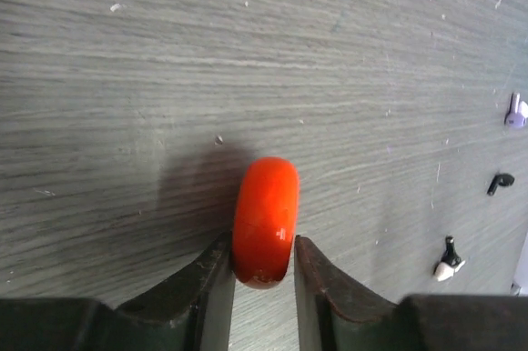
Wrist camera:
<question>How far are the tips of the gripper jaws from the orange-red earbud?</question>
<answer>Around 1.2 inches, I'd say.</answer>
